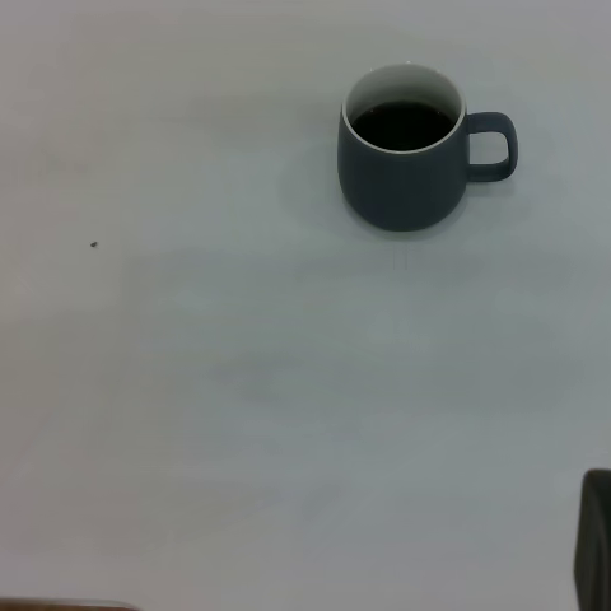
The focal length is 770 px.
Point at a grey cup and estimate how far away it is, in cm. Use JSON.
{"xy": [396, 177], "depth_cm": 50.8}
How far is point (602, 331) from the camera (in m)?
0.523
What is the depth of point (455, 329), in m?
0.523
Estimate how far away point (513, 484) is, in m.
0.471
